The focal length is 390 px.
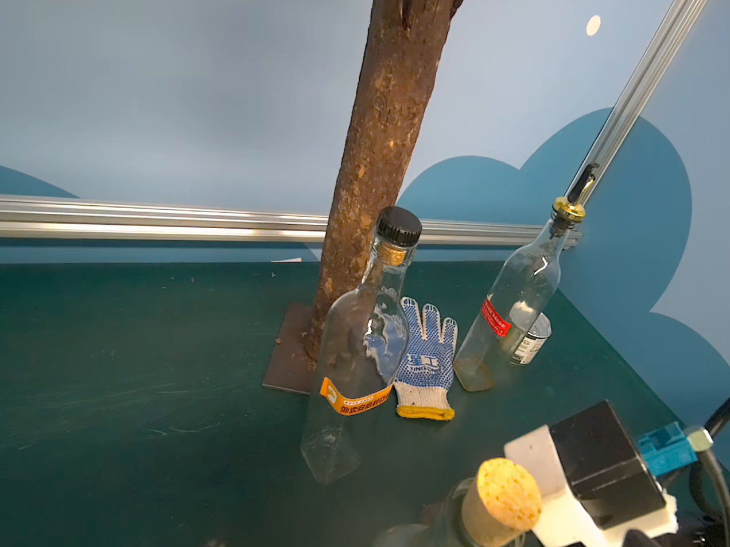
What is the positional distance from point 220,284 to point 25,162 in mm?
214

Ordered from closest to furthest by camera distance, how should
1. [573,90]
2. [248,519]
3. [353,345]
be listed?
[353,345], [248,519], [573,90]

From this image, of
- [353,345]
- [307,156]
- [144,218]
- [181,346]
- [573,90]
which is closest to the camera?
[353,345]

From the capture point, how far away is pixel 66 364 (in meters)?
0.421

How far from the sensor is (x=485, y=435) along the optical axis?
0.450 m

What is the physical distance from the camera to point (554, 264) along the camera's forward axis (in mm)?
400

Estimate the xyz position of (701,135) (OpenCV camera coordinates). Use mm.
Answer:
(545, -210, 575)

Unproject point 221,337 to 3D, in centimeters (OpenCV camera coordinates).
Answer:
(-16.5, 7.4, 48.4)

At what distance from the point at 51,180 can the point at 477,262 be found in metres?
0.623

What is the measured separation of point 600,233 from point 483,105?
1.174 feet

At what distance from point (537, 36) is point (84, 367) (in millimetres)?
684

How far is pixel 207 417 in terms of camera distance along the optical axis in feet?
1.322

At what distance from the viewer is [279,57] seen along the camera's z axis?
1.634ft

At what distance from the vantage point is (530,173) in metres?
0.722

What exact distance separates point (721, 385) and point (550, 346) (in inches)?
10.90

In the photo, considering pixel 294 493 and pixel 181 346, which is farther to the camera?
pixel 181 346

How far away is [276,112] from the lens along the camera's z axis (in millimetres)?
531

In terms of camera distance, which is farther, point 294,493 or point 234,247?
point 234,247

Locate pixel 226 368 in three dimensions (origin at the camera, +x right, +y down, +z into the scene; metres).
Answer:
(-0.151, 0.103, 0.451)

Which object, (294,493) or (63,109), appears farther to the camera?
(63,109)

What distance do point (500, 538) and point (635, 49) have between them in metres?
0.785

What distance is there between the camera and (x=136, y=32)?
450mm

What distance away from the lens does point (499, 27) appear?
54.9 cm
